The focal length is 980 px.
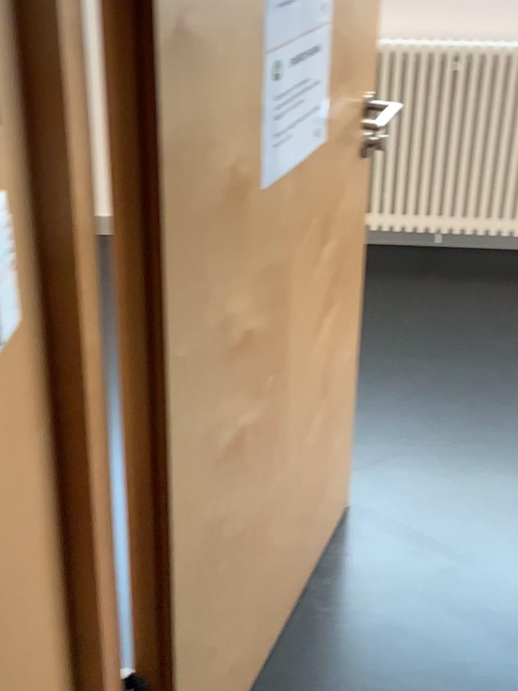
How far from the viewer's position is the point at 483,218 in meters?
3.77

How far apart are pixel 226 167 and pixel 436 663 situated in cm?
119

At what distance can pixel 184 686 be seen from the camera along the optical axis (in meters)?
1.67

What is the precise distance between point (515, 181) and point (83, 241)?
9.43 ft

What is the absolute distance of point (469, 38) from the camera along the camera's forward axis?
346cm

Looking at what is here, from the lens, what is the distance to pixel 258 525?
6.10ft

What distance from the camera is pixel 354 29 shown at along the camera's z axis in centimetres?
177

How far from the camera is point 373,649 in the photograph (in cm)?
209

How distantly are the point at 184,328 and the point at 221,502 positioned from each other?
395 mm

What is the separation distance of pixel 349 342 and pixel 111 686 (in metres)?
0.99

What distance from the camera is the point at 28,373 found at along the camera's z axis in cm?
107

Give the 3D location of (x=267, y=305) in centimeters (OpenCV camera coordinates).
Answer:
(1, -7, 166)

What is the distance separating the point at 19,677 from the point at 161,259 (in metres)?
0.52

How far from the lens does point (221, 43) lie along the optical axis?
128 cm

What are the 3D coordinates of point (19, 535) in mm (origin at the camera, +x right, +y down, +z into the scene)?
(-256, 201, 1065)

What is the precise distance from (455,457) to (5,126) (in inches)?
77.6

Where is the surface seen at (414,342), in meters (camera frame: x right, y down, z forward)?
(0.51, -0.01, 3.22)

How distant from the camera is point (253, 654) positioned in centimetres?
200
